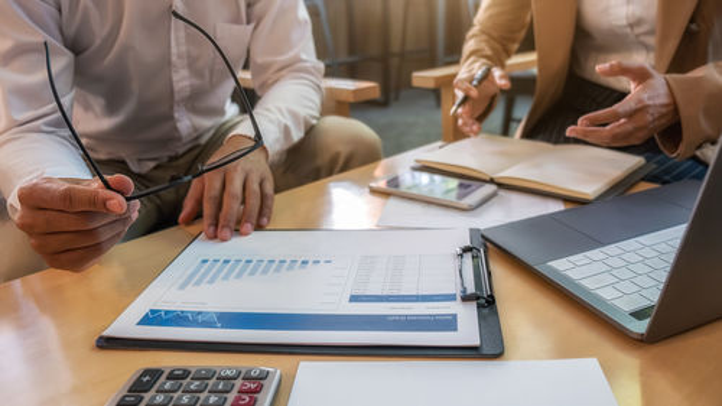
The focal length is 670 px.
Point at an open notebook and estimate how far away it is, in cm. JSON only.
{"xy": [540, 166], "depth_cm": 73.3}
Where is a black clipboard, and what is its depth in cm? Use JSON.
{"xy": [485, 333], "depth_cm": 45.7}
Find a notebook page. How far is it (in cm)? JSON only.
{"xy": [573, 169], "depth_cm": 71.8}
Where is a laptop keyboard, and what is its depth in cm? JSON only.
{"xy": [625, 269], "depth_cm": 50.8}
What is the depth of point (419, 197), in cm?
70.0
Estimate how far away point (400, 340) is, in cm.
45.0
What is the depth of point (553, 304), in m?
0.49
